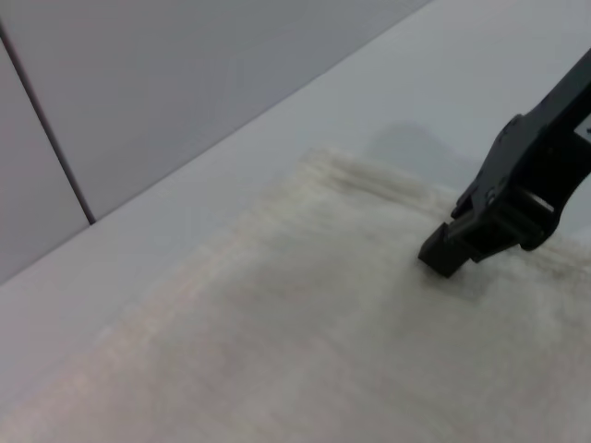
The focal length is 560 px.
* **farther one between the surface at column 347, row 108 and the towel at column 278, row 351:** surface at column 347, row 108
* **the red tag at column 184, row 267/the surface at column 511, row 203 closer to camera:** Not in the image
* **grey panelled wall pixel:** column 186, row 75
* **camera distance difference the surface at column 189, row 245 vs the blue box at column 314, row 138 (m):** Not visible
* **the surface at column 310, row 173 range from camera (m):** 0.389
